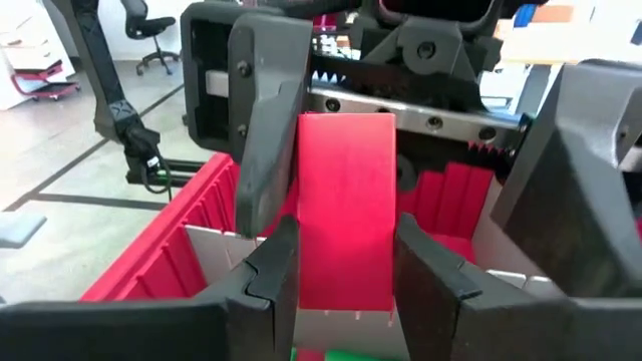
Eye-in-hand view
The spot at (38, 72) or the red block at (346, 221): which one is farther away from the camera?
A. the spot at (38, 72) B. the red block at (346, 221)
A
Compared with the spot at (34, 211), is the spot at (604, 119) closer to the camera?
A. Yes B. No
A
How far is the spot at (110, 71) from me, looking through this camera?
A. 0.42m B. 0.29m C. 0.60m
C
Which is closer to where the photo was taken from, the spot at (45, 17) or the spot at (335, 169)?
A. the spot at (45, 17) B. the spot at (335, 169)
B
distance camera the spot at (595, 39)
A. 1.86m B. 0.89m
A
